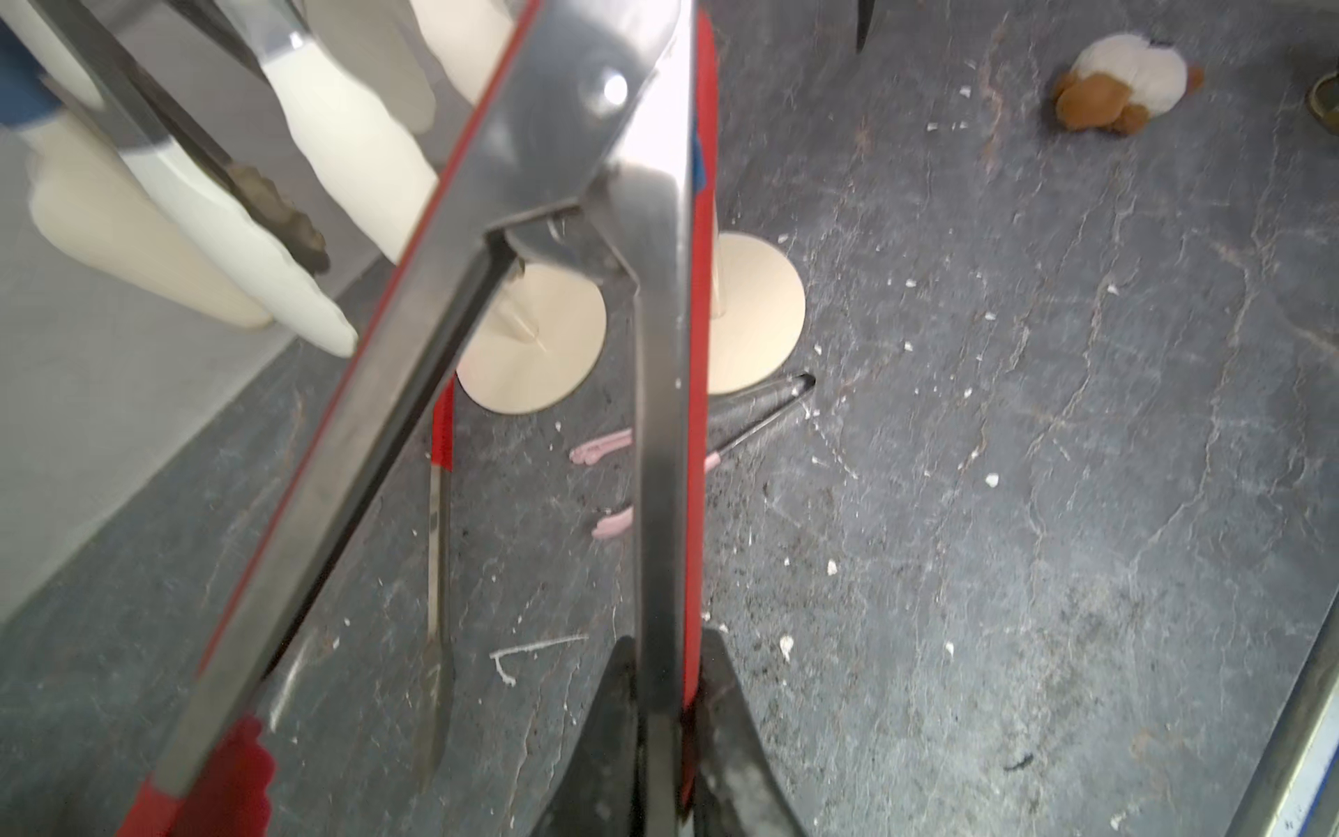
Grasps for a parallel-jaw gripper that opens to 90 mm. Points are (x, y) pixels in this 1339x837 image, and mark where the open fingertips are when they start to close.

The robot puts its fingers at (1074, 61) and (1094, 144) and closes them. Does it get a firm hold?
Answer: Yes

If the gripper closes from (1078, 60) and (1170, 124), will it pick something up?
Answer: Yes

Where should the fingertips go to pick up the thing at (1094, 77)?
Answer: [[1047, 82], [1176, 118]]

